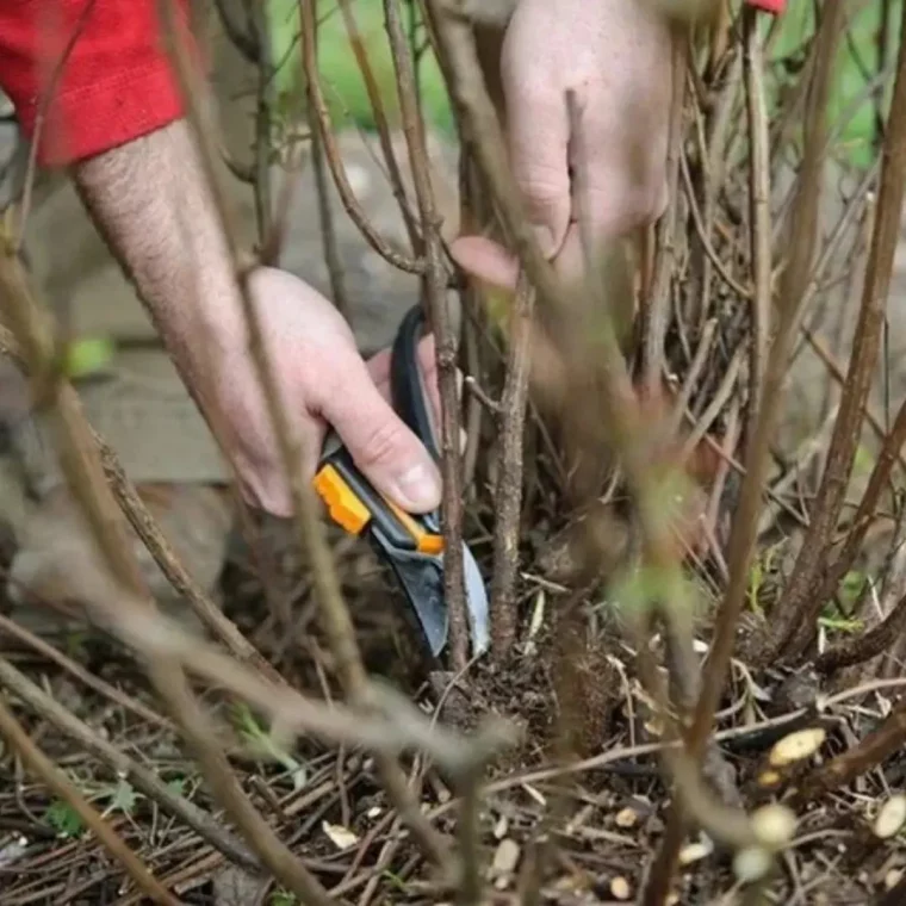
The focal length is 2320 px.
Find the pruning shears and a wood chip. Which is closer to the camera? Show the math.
Pruning shears: at (393, 522), depth: about 107.2 cm
Wood chip: at (796, 746), depth: about 95.0 cm
Comparison: 95.0 < 107.2
Closer: wood chip
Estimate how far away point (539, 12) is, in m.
1.044
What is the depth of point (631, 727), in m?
1.020
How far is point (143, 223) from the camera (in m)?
1.123
